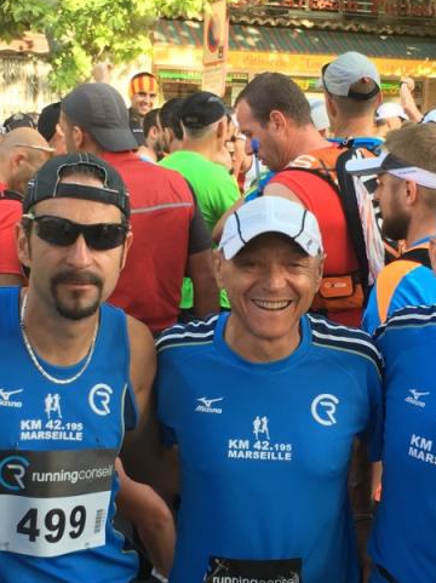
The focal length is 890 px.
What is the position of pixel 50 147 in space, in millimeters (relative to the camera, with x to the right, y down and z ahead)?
(-927, -797, 4904)

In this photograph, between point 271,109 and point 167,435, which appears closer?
point 167,435

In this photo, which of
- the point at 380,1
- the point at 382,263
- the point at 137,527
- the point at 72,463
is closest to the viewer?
the point at 72,463

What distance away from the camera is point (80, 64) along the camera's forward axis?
41.6 feet

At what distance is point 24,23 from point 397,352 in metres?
12.9

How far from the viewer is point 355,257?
3764 millimetres

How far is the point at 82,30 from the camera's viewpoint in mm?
12501

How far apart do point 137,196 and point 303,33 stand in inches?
677

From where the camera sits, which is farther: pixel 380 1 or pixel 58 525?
pixel 380 1

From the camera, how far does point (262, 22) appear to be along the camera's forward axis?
785 inches

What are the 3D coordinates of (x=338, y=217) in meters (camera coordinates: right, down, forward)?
(0.50, -0.31, 3.73)

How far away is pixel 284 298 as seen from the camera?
7.64 ft

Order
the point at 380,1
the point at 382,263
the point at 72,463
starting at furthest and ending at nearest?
1. the point at 380,1
2. the point at 382,263
3. the point at 72,463

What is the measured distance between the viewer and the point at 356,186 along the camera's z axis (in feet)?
12.3

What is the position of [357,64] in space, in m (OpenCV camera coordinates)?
(0.71, -1.15, 4.52)

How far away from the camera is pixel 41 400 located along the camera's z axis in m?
2.25

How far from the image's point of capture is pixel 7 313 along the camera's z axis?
91.3 inches

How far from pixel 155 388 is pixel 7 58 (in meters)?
17.5

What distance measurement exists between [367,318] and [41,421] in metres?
1.36

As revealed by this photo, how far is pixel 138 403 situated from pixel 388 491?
2.34 ft

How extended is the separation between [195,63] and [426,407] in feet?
58.7

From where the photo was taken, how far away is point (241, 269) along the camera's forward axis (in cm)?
238

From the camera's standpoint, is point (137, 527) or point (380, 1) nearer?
point (137, 527)
